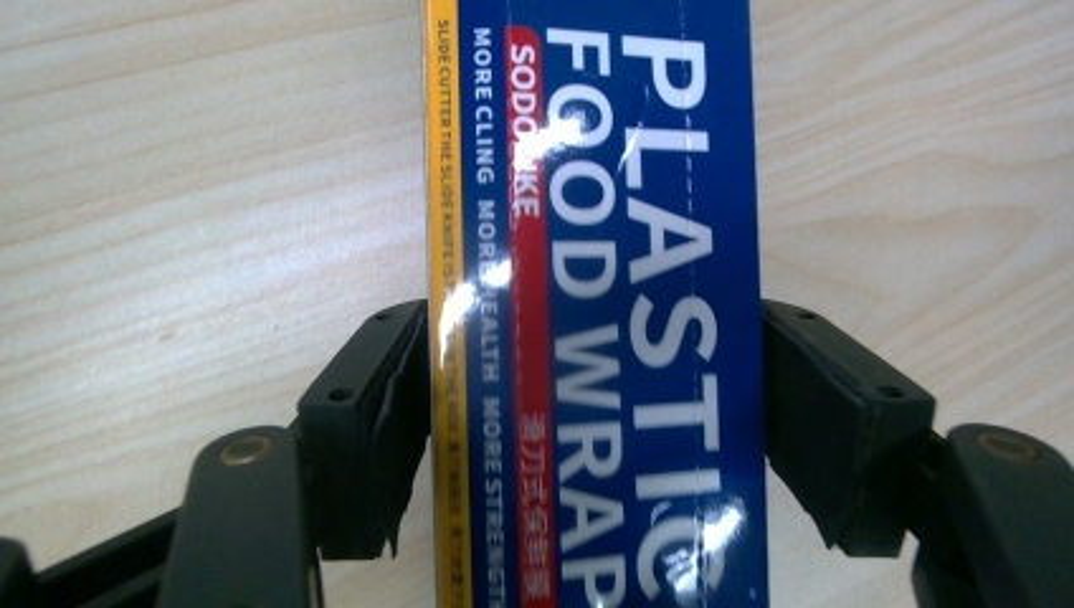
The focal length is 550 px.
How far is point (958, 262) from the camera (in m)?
0.155
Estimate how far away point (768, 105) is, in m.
0.145
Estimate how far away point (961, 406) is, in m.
0.154
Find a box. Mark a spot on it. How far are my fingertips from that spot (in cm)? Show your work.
Where the fingertips would meet: pixel (584, 340), depth ≈ 11.4 cm
Box: pixel (599, 421), depth ≈ 8.3 cm
Ahead = object depth - fingertip depth = 8.3 - 11.4 = -3.1 cm
Right of the fingertips ≈ 0.0 cm
Down from the fingertips ≈ 1.0 cm
Total distance = sqrt(ahead^2 + right^2 + down^2) = sqrt((-3.1)^2 + 0.0^2 + 1.0^2) = 3.3 cm
